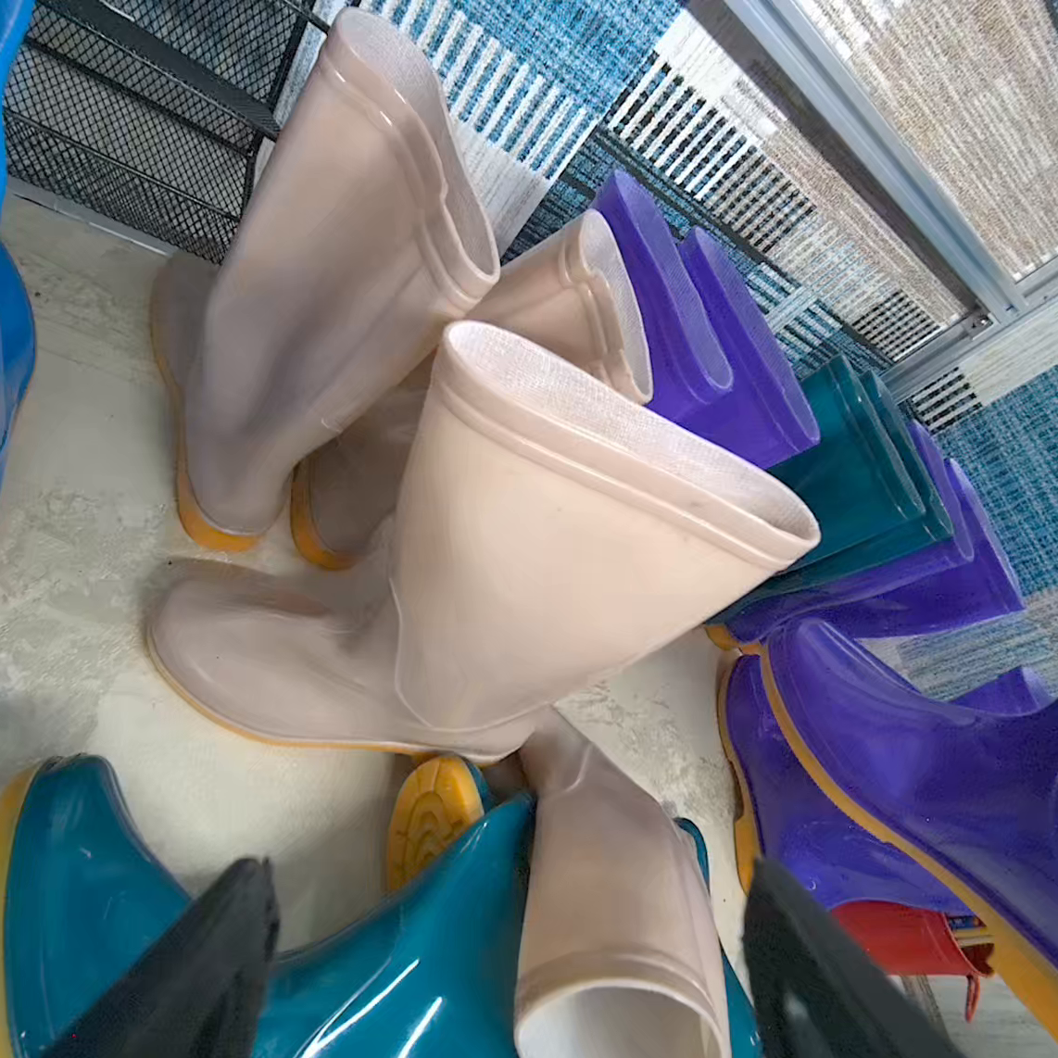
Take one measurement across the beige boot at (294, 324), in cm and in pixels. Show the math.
Physical size ~ 27.1 cm
Edge pixels: (178, 491), (445, 108)
Size in the image = sqrt((445 - 178)**2 + (491 - 108)**2) = 467 px
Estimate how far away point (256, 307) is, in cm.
34.3
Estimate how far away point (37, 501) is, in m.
0.37
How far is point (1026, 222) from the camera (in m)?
0.67
